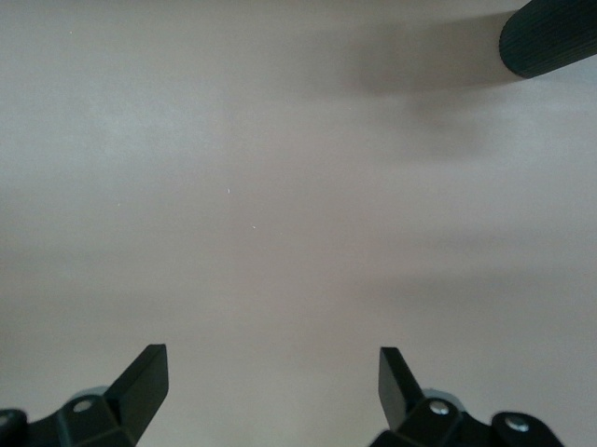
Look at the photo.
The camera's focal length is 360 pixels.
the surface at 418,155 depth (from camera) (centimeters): 53.7
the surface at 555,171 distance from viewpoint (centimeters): 53.8
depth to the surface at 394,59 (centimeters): 51.4
